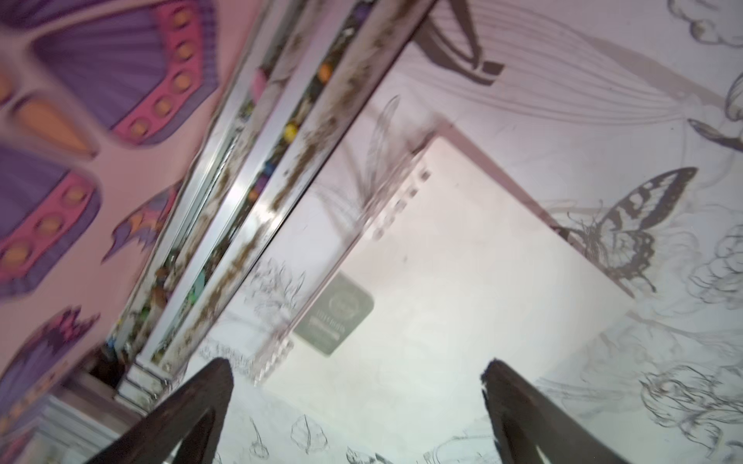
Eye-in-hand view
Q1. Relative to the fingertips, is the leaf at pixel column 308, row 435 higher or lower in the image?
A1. lower

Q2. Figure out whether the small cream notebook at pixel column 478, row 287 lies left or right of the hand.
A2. right

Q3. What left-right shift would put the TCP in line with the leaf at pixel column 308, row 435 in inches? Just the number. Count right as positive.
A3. -1.8

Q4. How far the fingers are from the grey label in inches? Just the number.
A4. 2.7

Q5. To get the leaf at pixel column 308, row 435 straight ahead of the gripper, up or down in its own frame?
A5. down

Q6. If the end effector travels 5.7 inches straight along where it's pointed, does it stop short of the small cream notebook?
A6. no

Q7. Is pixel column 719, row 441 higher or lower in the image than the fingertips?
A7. lower

